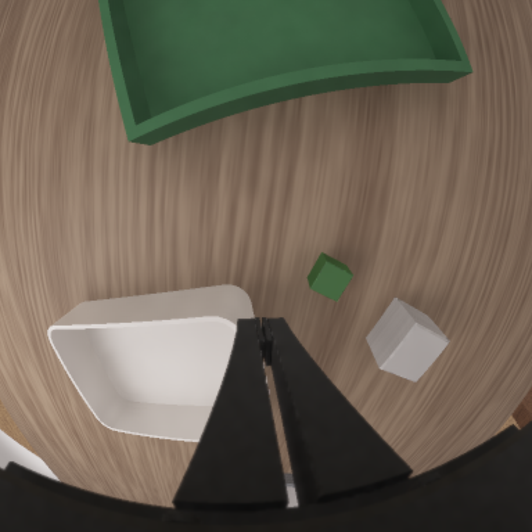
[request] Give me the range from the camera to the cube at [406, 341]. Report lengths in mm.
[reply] 148
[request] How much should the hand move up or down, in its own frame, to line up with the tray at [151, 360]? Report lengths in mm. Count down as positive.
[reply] 96
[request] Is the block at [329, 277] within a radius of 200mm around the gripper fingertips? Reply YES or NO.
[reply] YES
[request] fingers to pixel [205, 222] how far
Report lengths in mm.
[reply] 105
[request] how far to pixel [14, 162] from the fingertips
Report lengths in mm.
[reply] 285
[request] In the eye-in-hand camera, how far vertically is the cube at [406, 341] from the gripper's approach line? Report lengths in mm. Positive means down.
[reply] 36
